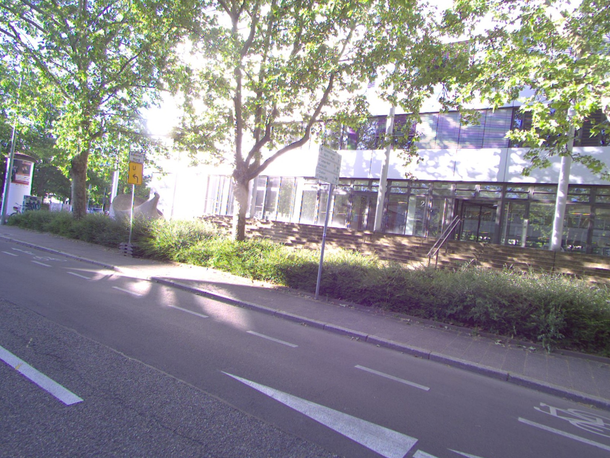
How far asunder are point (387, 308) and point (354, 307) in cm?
78

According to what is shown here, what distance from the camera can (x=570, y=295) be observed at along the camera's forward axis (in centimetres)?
671

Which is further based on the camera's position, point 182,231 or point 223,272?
point 182,231

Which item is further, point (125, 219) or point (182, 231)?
point (125, 219)

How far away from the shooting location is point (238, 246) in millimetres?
11625

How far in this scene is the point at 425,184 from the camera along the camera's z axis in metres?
21.3

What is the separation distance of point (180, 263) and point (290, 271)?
4.26 m

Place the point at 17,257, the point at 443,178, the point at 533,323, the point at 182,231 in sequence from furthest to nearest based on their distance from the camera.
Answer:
the point at 443,178, the point at 182,231, the point at 17,257, the point at 533,323

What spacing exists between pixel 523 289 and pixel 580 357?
1.66 m

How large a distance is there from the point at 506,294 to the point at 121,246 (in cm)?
1280

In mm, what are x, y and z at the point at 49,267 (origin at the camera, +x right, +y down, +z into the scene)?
(-6502, 950, 9825)

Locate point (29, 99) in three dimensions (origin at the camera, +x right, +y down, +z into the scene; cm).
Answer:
(-1197, -542, 1697)

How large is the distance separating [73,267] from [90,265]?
1.00 m

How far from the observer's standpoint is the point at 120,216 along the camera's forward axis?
1573cm

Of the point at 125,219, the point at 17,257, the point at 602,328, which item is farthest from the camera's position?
the point at 125,219

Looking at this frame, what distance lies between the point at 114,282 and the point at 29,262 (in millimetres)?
3153

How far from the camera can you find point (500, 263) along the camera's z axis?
544 inches

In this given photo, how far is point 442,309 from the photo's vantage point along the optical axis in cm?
780

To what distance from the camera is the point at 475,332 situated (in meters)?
7.27

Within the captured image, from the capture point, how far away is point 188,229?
13.5 m

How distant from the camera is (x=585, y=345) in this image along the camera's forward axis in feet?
21.4

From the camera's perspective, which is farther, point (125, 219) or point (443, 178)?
point (443, 178)

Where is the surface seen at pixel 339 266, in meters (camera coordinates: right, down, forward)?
(0.92, 0.96, 9.82)
